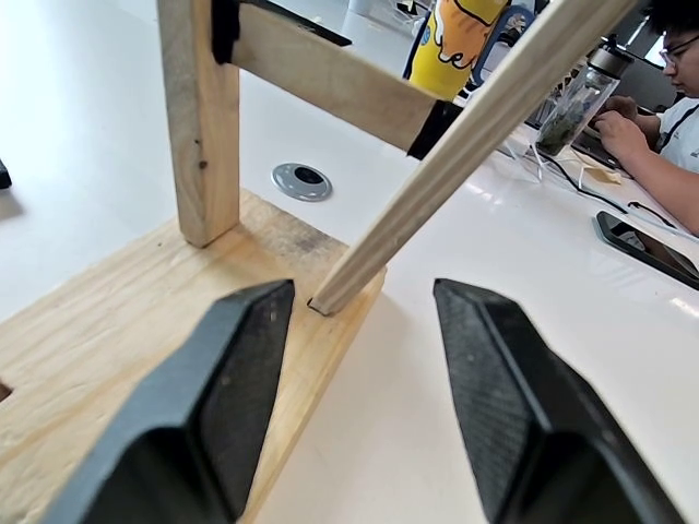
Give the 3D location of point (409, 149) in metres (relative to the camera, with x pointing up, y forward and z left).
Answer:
(0.057, 0.147, -0.024)

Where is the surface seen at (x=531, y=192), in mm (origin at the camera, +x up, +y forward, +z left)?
(131, 508, -267)

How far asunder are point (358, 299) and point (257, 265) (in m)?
0.067

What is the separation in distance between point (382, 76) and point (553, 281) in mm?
305

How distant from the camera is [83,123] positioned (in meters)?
0.281

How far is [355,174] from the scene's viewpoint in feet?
1.221

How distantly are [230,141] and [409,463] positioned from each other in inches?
7.87

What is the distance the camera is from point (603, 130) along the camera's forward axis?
0.819m

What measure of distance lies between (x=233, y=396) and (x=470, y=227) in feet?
1.157

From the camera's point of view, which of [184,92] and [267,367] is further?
[184,92]

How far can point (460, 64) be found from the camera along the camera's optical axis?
1.459 ft

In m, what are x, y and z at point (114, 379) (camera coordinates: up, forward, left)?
(-0.042, 0.139, 0.101)

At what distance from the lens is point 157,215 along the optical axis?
0.239 m

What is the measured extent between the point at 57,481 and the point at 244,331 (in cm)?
10.7

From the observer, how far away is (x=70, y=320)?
0.489 feet

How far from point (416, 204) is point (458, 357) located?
0.079 metres

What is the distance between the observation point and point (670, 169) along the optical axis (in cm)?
67.7

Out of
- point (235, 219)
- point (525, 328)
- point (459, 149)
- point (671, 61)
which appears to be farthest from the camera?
point (671, 61)

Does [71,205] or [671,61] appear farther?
[671,61]

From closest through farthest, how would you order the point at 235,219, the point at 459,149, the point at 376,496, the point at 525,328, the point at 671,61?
the point at 525,328 → the point at 459,149 → the point at 376,496 → the point at 235,219 → the point at 671,61

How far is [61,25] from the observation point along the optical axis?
1.293 ft

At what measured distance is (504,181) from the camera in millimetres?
502

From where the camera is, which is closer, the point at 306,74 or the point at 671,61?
the point at 306,74
